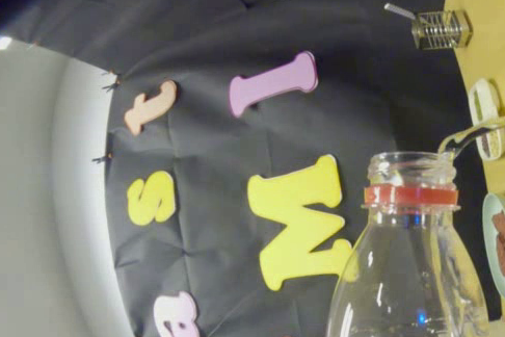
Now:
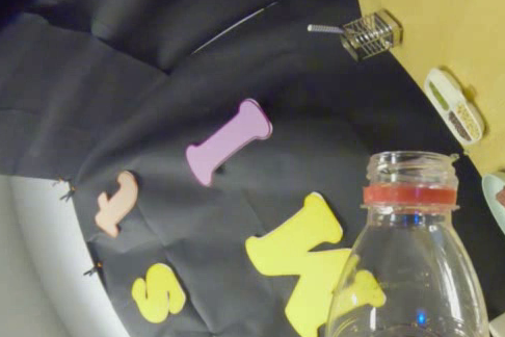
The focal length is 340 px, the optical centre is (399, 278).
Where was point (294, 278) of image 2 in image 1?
[280, 226]
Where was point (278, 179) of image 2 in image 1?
[303, 132]
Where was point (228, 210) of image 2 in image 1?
[246, 145]
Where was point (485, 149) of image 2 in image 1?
[499, 169]
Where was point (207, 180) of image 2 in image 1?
[239, 111]
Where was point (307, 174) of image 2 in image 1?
[330, 135]
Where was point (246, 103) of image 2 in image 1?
[304, 55]
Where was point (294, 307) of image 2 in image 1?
[269, 253]
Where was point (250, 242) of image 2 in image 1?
[254, 180]
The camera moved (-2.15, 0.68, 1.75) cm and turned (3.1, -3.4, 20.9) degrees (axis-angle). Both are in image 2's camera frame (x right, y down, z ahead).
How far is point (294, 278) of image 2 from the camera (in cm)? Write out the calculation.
Same point in image 1: (280, 226)
Lens distortion: too large to triangulate
Estimated depth: about 82.3 cm
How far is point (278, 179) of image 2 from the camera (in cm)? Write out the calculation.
Same point in image 1: (303, 132)
Lens distortion: too large to triangulate
Estimated depth: about 76.8 cm
